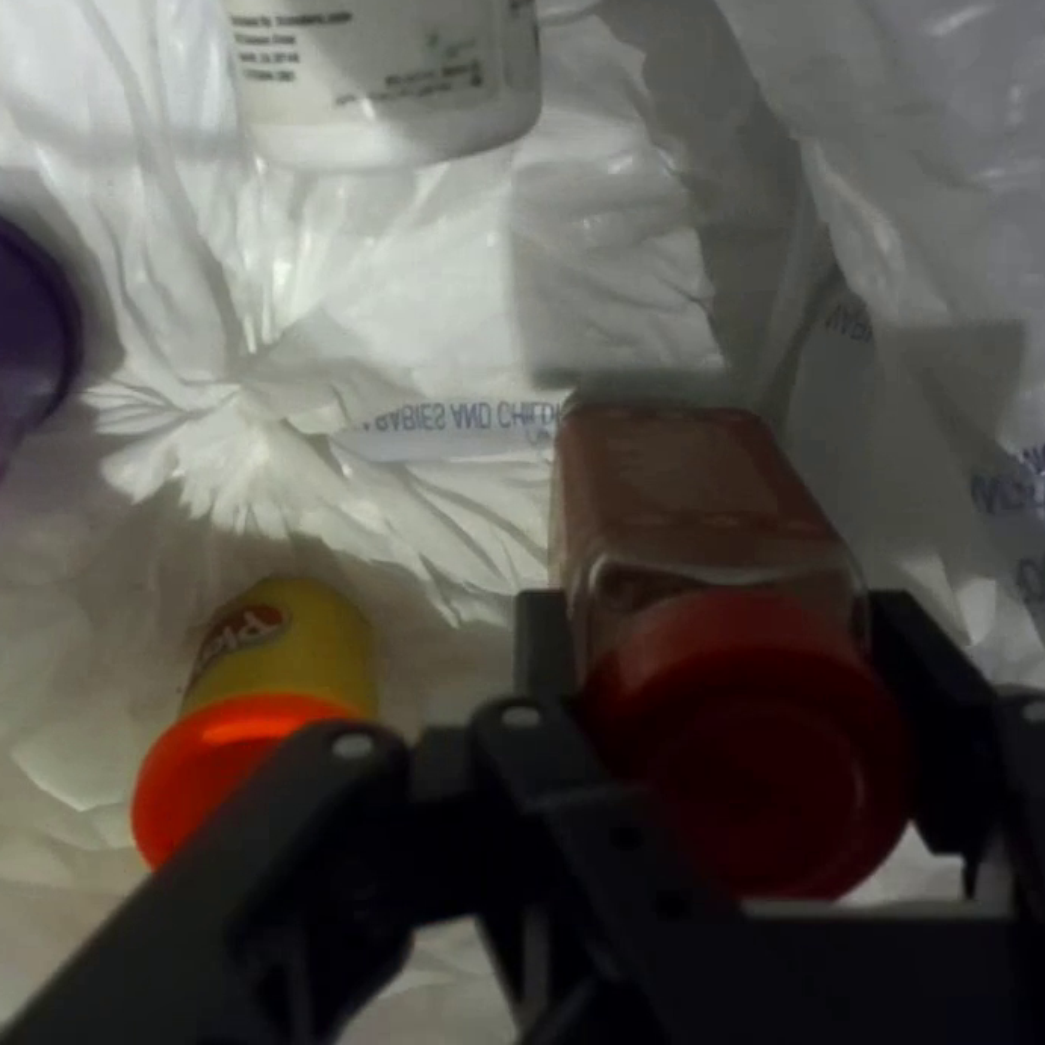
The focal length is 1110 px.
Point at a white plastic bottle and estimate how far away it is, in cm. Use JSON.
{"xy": [400, 64], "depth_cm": 15.1}
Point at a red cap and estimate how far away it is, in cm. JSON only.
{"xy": [750, 734], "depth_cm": 13.2}
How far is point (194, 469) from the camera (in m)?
0.219
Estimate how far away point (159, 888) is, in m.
0.096
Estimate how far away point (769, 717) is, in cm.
13.2
